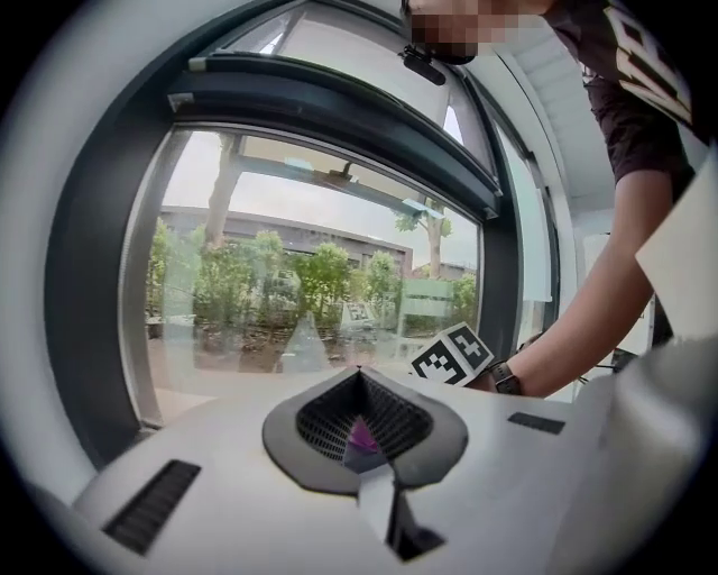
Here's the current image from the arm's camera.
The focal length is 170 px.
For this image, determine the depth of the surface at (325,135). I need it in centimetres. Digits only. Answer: 25.0
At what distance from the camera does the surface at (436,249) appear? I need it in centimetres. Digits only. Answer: 42.8
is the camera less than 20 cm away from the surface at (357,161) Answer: no
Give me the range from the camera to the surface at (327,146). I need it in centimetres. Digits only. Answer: 27.1
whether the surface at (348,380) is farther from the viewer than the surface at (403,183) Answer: no
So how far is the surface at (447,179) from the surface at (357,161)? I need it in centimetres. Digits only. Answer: 20.8
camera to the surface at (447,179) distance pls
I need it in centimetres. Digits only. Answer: 32.7
